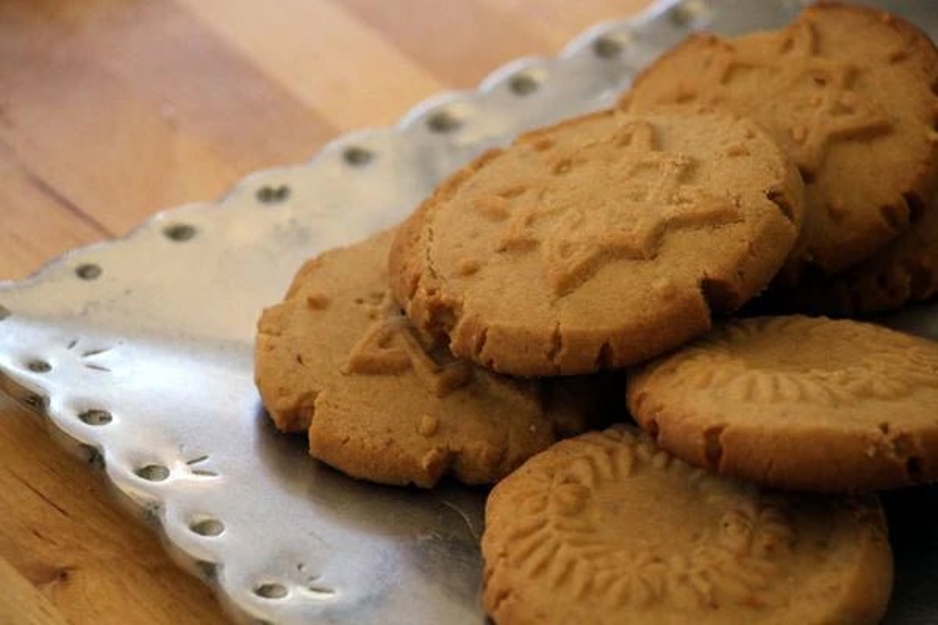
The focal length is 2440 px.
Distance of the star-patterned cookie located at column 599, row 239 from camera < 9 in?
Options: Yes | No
No
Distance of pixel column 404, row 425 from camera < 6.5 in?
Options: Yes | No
No
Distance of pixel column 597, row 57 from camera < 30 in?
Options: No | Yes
Yes
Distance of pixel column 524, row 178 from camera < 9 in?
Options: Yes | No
No
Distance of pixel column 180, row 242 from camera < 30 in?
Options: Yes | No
Yes
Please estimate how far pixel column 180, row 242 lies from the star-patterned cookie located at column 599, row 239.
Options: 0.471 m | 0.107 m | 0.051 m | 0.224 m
0.107 m
